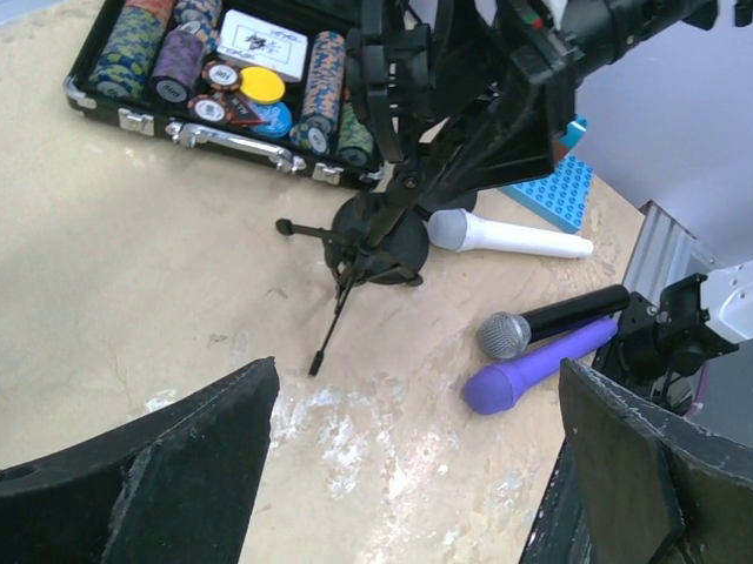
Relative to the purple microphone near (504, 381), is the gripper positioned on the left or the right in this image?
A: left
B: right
A
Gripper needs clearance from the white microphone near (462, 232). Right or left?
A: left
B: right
A
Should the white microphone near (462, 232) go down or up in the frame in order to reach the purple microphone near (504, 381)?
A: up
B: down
B
